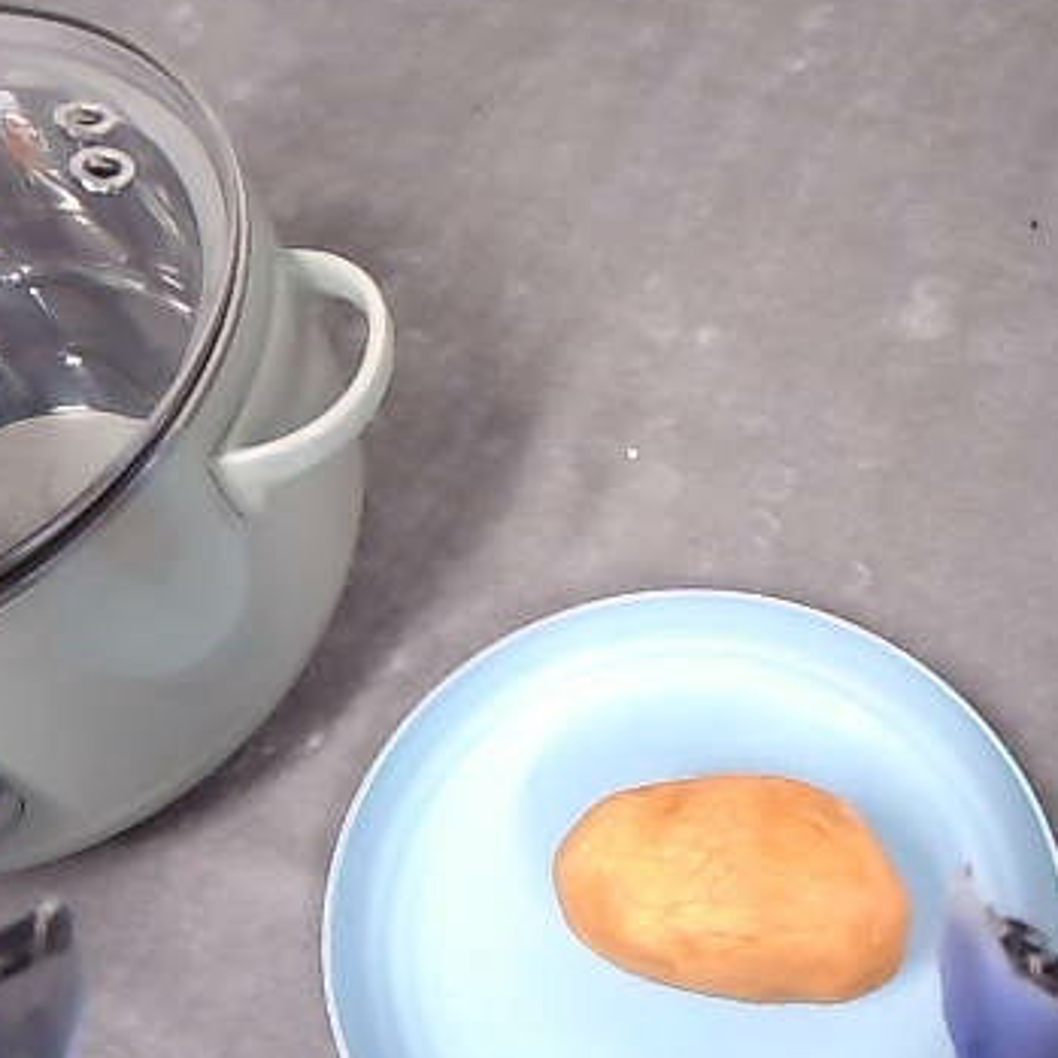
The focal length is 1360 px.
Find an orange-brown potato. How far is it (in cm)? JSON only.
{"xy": [741, 886], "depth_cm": 33.3}
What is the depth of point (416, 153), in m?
0.550
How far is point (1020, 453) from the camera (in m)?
0.446
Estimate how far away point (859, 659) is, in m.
0.397
